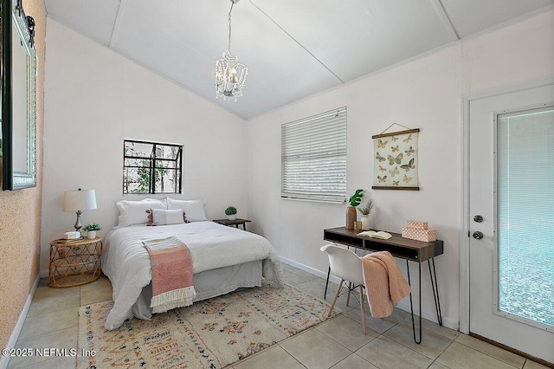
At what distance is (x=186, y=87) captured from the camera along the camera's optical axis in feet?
15.5

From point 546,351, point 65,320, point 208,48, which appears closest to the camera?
point 546,351

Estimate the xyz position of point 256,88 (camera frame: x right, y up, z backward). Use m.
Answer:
(-0.31, 1.46, -4.13)

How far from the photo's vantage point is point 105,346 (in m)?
2.10

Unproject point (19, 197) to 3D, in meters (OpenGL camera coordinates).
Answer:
(-2.02, -0.11, -2.12)

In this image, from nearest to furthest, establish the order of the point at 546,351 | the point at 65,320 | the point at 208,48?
the point at 546,351 < the point at 65,320 < the point at 208,48

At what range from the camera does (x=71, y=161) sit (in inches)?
149

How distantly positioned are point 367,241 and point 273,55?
2400 mm

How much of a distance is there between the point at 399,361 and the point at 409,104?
2345mm

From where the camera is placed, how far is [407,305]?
2.80 m

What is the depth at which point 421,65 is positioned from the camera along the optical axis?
2713 mm

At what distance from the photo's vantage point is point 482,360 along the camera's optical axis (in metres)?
2.02

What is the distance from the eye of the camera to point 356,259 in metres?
2.29

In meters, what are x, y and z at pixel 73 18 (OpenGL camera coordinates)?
(-2.67, 2.17, -3.54)

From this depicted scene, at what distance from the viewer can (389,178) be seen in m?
2.95

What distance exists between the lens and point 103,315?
102 inches

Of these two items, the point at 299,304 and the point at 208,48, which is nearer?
the point at 299,304

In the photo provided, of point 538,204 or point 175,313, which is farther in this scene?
point 175,313

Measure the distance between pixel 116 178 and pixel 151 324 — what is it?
2.51 metres

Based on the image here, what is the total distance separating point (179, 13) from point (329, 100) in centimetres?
207

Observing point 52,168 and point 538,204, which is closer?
point 538,204

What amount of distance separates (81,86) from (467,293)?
524cm

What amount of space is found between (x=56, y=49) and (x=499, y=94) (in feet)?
16.9
